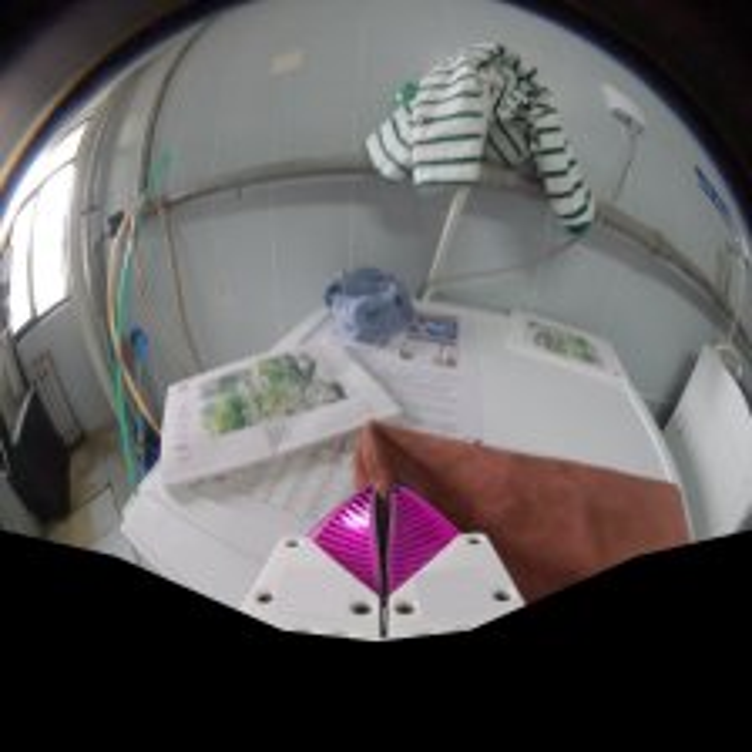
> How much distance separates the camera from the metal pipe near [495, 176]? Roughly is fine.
366 mm
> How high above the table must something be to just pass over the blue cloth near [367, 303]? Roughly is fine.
60 mm
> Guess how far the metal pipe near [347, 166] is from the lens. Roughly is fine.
425 mm
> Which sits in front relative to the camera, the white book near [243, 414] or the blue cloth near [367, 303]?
The white book
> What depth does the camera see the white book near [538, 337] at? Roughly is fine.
455 mm
